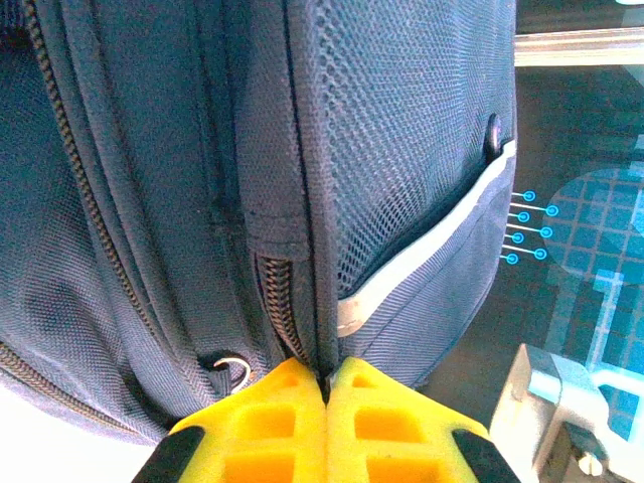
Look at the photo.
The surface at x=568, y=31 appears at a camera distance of 24.7 in.
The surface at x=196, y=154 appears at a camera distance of 3.4 in.
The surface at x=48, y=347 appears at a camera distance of 3.9 in.
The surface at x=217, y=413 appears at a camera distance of 2.6 in.
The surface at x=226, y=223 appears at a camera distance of 3.7 in.
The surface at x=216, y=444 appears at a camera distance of 2.3 in.
